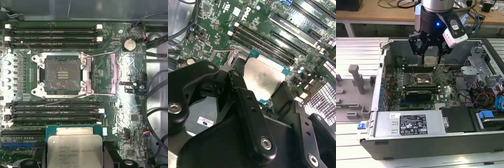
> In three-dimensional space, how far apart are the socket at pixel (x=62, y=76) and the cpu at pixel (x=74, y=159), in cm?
18.6 cm
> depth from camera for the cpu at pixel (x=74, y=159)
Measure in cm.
14.6 cm
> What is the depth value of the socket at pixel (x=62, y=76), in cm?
31.6 cm
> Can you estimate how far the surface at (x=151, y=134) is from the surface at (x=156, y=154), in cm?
3.4 cm
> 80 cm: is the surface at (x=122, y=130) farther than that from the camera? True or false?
false
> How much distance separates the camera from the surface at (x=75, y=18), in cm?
31.0 cm
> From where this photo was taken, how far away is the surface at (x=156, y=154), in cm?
33.7 cm
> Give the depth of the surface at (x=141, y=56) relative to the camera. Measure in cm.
33.8 cm
